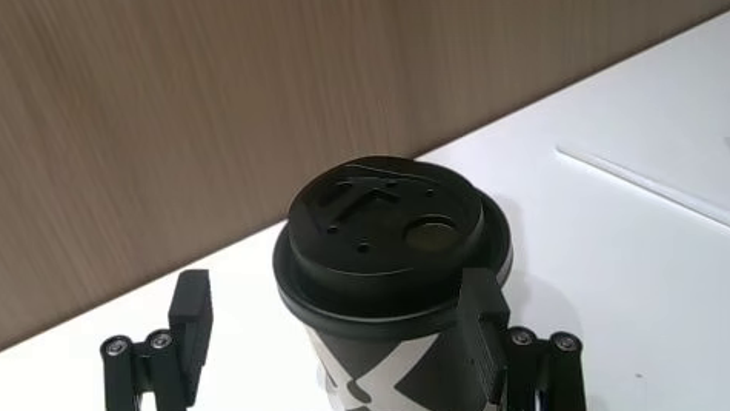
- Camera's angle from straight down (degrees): 56
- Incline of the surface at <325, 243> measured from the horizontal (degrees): 1
